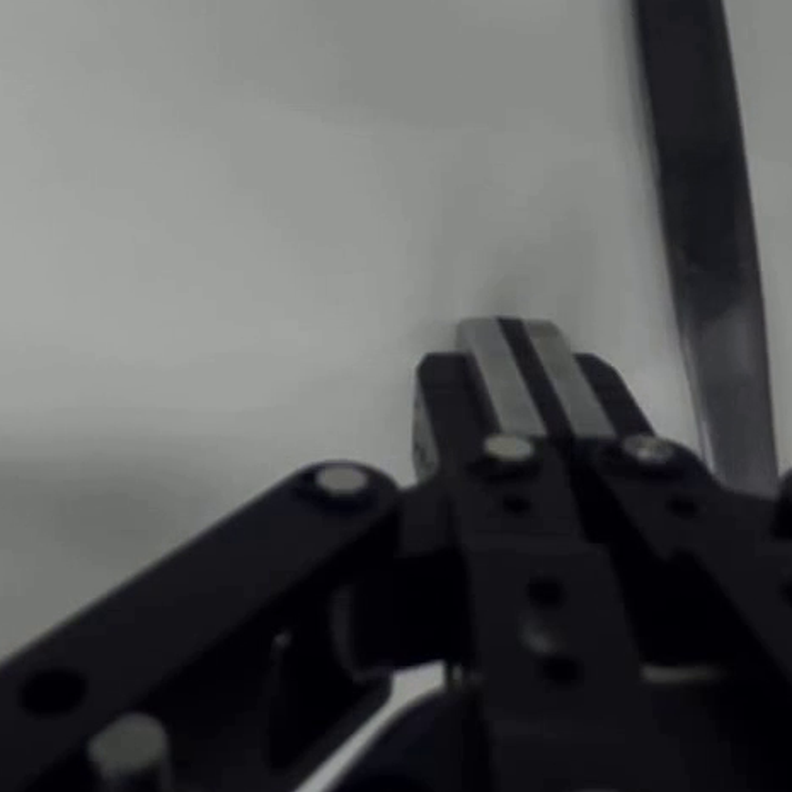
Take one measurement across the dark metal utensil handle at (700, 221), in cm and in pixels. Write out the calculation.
Real size ≈ 1.2 cm
Opposite edges: (660, 228), (753, 214)
Size in the image = sqrt((753 - 660)^2 + (228 - 214)^2) = 94 px
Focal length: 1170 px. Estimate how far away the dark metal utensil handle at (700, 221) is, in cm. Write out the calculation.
Distance from the camera = focal length * real size / size in the image = 1170 * 1.2 / 94 = 14.9 cm
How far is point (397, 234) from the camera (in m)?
0.161
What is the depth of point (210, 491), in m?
0.181
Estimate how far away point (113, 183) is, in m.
0.162
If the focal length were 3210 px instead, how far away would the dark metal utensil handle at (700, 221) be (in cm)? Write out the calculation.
Distance from the camera = focal length * real size / size in the image = 3210 * 1.2 / 94 = 41.0 cm
